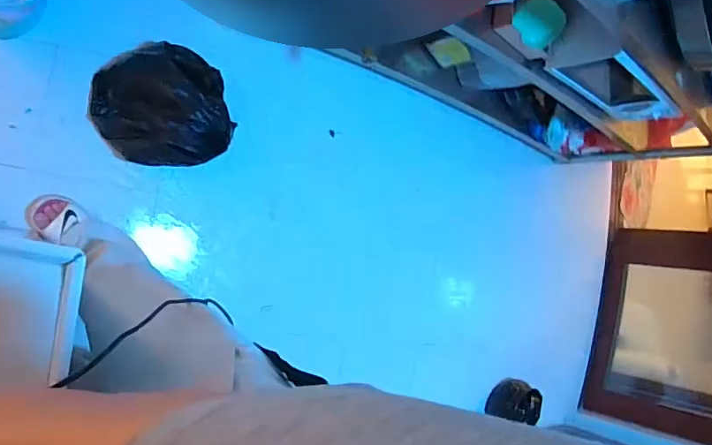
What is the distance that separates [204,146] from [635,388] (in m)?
2.339

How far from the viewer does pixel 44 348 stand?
37.4cm

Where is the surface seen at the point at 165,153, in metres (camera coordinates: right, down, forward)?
(-0.416, -0.156, 1.140)

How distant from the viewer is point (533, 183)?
2053 mm

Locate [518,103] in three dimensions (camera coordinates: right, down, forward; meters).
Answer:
(0.577, -0.396, 1.785)

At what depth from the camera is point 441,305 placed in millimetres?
1836

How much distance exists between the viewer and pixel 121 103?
107.3 cm

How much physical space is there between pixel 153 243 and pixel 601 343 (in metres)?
2.170

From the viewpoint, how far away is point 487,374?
2005mm

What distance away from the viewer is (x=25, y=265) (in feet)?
1.198

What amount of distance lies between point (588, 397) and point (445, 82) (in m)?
1.725

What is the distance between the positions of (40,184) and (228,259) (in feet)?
1.642

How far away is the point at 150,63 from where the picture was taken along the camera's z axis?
1078mm

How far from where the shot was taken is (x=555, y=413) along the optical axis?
7.645ft

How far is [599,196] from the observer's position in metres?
2.335

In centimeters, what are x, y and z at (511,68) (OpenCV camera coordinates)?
(44.7, -40.8, 140.6)
